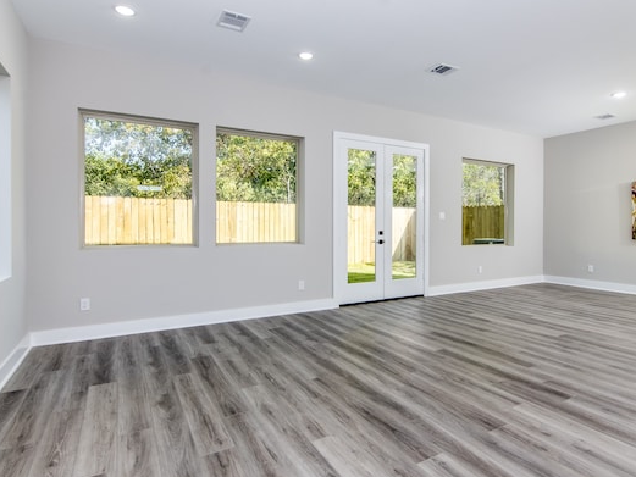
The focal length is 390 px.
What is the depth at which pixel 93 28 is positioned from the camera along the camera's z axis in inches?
142

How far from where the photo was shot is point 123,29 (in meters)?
3.62

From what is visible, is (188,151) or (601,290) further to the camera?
(601,290)

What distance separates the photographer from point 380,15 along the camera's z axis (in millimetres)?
3179

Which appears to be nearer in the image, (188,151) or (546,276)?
(188,151)

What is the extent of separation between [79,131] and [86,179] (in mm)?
485

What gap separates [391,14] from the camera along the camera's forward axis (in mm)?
3155

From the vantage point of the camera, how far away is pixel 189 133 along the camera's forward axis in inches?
180

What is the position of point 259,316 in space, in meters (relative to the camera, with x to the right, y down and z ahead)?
(-0.69, 0.94, 4.81)

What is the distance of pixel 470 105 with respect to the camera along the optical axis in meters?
5.49

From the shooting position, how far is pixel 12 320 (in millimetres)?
3321

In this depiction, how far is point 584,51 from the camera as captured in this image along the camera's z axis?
3.70 metres

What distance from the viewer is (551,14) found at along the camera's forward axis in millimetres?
3043

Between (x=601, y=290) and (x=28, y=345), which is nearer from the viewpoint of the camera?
(x=28, y=345)

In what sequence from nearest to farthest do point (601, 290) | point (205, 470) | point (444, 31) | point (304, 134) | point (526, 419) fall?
1. point (205, 470)
2. point (526, 419)
3. point (444, 31)
4. point (304, 134)
5. point (601, 290)

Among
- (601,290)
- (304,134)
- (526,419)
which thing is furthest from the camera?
(601,290)

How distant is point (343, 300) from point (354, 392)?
2794 mm

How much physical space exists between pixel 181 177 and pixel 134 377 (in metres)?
2.30

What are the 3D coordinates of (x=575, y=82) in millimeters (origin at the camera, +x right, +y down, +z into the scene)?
(3111, -1887, 4507)

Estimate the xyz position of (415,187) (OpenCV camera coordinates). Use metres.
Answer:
(1.54, -0.80, 6.04)

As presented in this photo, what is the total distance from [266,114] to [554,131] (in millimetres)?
5378

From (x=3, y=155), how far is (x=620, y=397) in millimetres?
4773

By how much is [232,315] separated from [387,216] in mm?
2602
